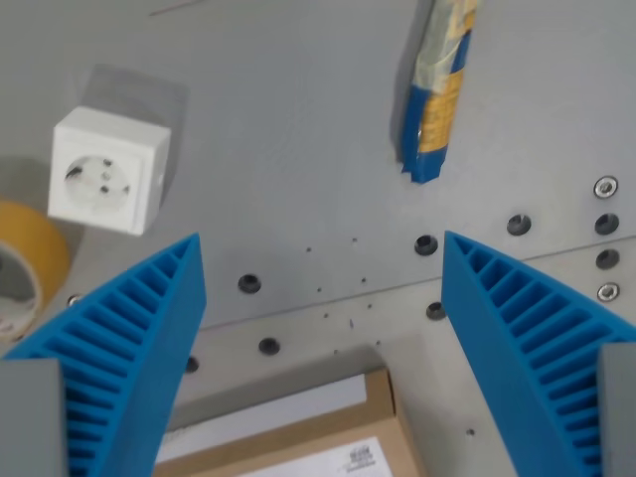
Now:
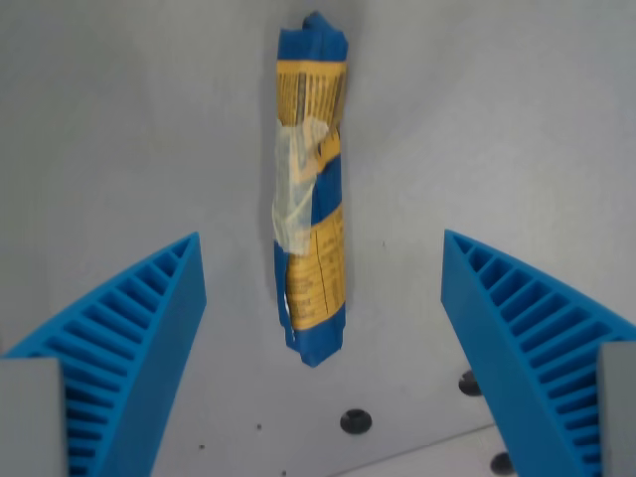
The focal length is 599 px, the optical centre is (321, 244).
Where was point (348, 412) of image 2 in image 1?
[419, 239]
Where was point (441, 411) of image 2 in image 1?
[489, 245]
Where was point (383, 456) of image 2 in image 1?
[439, 275]
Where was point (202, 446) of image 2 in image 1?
[309, 248]
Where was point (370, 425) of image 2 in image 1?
[435, 249]
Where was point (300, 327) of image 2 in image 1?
[423, 150]
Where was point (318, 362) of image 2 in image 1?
[425, 181]
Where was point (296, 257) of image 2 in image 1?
[434, 94]
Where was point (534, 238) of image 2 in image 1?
[586, 119]
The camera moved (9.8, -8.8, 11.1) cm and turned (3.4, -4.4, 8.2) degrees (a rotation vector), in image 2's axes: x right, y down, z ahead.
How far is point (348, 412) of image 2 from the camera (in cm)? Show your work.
Same point in image 1: (419, 239)
Lens distortion: small
With the camera's turn undone = (419, 239) rotated by (-3.4, 4.4, -8.2) degrees = (468, 257)
Shift in y = 257 - 412 = -155 px
Pixels from centre = 257 - 244 = 13 px
Depth = (focal length * move down - pixels from centre * move ahead) / shift = (599 * (-8.8) - 13 * 11.1) / (-155) = (-5271.2 - 144.3) / (-155) = -5415.5 / (-155) = 34.9 cm
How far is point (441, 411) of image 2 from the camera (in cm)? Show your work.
Same point in image 1: (489, 245)
Lens distortion: small
With the camera's turn undone = (489, 245) rotated by (-3.4, 4.4, -8.2) degrees = (541, 253)
Shift in y = 253 - 411 = -158 px
Pixels from centre = 253 - 244 = 9 px
Depth = (focal length * move down - pixels from centre * move ahead) / shift = (599 * (-8.8) - 9 * 11.1) / (-158) = (-5271.2 - 99.9) / (-158) = -5371.1 / (-158) = 34.0 cm
